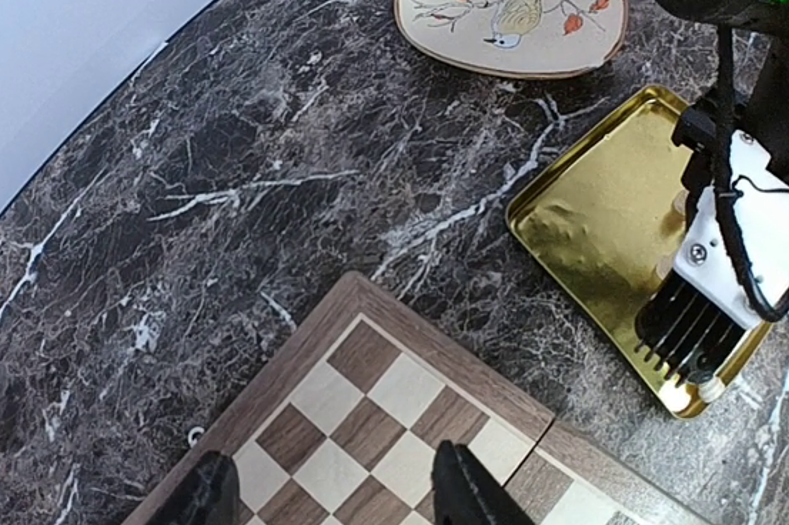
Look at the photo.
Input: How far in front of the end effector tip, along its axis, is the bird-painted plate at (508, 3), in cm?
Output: About 34 centimetres
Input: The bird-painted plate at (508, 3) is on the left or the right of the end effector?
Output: Right
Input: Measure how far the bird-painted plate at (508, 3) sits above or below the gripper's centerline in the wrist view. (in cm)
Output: Up: 10 centimetres
